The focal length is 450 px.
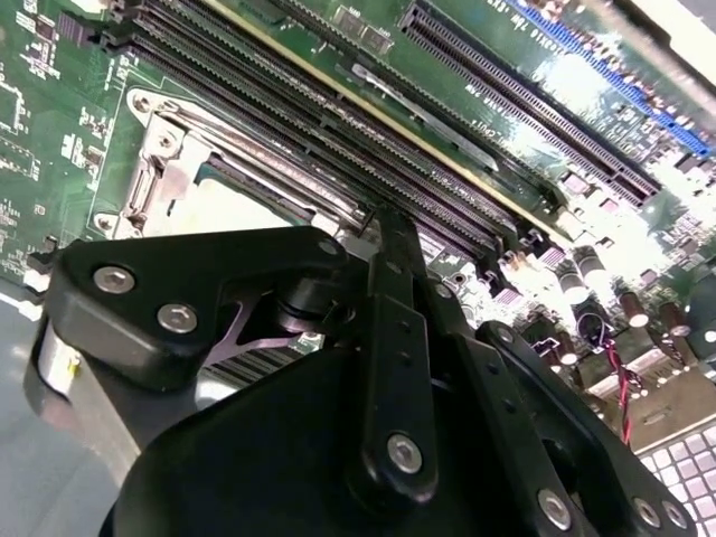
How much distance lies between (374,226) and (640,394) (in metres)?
0.126

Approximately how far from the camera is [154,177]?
0.154 meters

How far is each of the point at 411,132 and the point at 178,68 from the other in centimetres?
7.3

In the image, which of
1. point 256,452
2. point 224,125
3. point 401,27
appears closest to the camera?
point 256,452

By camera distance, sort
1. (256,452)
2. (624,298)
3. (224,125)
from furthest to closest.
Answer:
(624,298) > (224,125) > (256,452)

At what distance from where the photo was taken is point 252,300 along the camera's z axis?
10.0 cm

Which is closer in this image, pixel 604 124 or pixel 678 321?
pixel 604 124

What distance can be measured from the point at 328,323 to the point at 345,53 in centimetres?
7.7

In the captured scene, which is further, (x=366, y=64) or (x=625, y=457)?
(x=366, y=64)

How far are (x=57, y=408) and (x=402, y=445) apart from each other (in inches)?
2.52

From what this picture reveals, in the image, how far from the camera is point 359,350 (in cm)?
8.8

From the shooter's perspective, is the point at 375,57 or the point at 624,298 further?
the point at 624,298

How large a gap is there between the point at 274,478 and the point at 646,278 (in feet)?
0.508

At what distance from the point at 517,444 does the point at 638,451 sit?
121 mm

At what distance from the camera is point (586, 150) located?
13.1cm

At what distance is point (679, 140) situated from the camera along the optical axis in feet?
0.428

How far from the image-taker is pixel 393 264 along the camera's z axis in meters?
0.123

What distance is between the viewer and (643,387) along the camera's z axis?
171 mm

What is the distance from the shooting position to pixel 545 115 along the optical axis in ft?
0.405

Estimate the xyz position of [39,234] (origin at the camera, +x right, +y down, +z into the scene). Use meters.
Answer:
(-0.134, -0.013, 0.185)

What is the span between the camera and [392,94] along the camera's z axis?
0.131 meters

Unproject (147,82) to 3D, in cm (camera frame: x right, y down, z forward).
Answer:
(-6.7, -5.8, 14.0)

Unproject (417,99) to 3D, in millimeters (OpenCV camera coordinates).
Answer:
(18, -50, 132)
